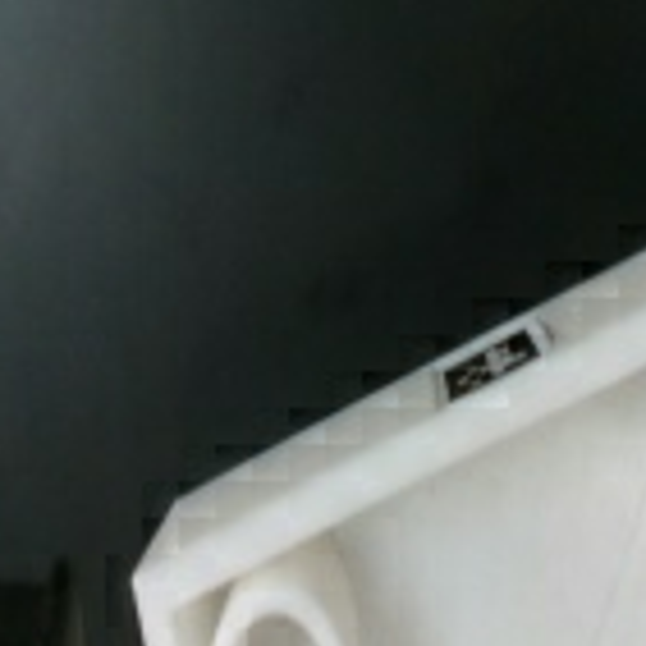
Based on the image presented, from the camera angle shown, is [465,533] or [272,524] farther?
[465,533]

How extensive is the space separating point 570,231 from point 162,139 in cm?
10.1

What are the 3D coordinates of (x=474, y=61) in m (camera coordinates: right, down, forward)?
(0.036, -0.035, 0.171)

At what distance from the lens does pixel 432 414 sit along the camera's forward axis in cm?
15.5

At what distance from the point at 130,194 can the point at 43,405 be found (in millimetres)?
39

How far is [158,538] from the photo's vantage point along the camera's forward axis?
175 mm

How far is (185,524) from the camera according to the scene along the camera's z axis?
17.4 cm

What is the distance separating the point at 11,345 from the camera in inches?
7.47

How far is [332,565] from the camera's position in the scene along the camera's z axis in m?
0.174

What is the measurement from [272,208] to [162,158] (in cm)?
2.9

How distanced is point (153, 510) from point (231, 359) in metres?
0.031

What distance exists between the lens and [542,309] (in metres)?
0.172

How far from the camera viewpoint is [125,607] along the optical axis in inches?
7.62

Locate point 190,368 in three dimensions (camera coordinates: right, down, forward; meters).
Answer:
(-0.034, 0.007, 0.185)

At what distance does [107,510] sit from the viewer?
191mm

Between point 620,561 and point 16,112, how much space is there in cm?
16.2

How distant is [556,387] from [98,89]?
0.380 ft

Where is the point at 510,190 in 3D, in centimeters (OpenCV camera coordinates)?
(4.5, -1.8, 17.3)

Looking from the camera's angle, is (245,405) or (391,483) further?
(245,405)

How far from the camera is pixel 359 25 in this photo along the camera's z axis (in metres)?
0.173
